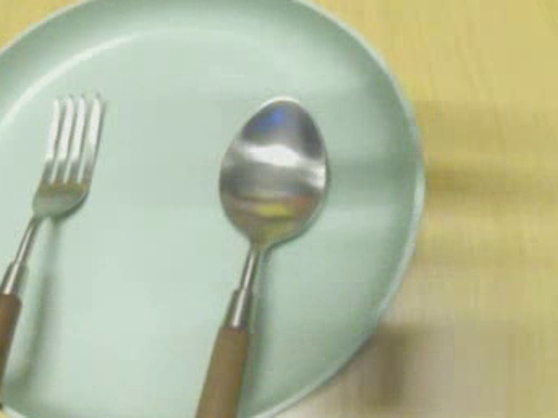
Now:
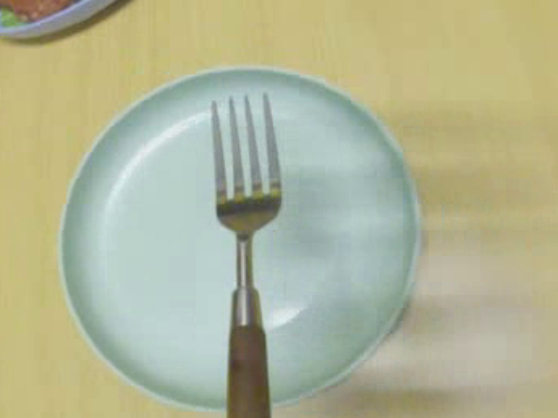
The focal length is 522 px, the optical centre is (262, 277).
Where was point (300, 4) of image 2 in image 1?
out of view
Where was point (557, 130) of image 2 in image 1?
out of view
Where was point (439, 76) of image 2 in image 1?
[447, 27]
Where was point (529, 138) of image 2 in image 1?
out of view
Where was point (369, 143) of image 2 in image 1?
[346, 66]
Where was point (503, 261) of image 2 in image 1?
[523, 260]
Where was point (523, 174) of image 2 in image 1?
[550, 150]
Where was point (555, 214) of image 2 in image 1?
out of view
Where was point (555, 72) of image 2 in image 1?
out of view
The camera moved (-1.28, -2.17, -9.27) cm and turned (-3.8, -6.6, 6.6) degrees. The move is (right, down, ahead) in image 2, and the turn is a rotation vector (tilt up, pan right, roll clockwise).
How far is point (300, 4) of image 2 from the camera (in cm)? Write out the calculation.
Same point in image 1: out of view, so can't triangulate
Depth by eye ≈ 31.7 cm
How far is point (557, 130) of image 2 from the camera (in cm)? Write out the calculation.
Same point in image 1: out of view, so can't triangulate
Depth by eye ≈ 26.4 cm
